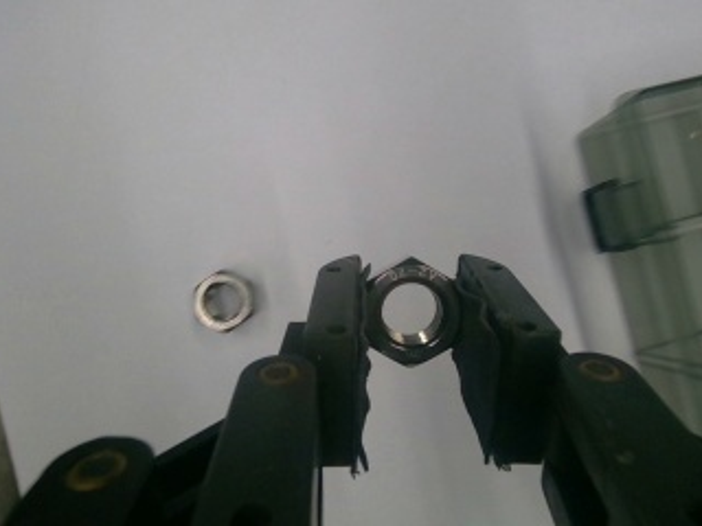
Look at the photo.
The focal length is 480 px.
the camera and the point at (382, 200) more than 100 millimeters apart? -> Yes
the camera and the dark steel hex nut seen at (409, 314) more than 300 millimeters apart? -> No
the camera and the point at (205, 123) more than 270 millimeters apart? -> No
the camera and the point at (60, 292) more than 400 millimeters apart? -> No
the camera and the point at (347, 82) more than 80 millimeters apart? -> Yes
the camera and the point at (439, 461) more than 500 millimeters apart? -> No
